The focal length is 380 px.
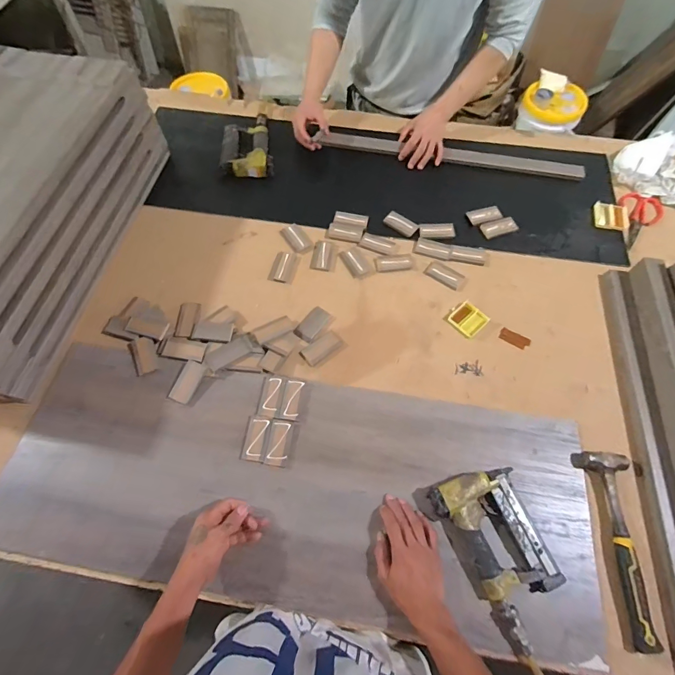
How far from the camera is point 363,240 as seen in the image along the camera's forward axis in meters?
0.912

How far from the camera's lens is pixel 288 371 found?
756 mm

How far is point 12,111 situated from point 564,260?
48.15 inches

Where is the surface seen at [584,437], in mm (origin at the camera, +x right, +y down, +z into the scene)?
(468, 188, 726)

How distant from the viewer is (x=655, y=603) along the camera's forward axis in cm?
60.1

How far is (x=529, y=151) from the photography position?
1.051 metres

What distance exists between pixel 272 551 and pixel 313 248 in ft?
2.064

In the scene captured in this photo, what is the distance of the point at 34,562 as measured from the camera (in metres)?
0.631

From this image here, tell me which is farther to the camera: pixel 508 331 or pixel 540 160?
pixel 540 160

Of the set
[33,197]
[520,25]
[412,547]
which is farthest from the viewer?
[520,25]

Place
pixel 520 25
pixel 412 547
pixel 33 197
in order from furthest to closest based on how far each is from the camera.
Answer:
pixel 520 25 → pixel 33 197 → pixel 412 547

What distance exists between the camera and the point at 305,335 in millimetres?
793

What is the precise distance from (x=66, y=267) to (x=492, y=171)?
1.053 m

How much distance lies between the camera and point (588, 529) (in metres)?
0.641

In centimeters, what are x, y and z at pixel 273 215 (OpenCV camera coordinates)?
(-17.1, -32.6, 100.8)

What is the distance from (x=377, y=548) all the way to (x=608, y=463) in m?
0.432

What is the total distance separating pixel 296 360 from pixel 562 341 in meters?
0.563

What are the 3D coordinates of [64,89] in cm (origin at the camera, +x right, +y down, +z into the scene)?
(-57.3, -52.1, 78.6)

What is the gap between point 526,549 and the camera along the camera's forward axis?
0.606 meters

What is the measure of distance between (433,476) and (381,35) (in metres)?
1.071

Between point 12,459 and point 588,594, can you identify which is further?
point 12,459

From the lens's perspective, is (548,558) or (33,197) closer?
(548,558)

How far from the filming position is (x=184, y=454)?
0.691m
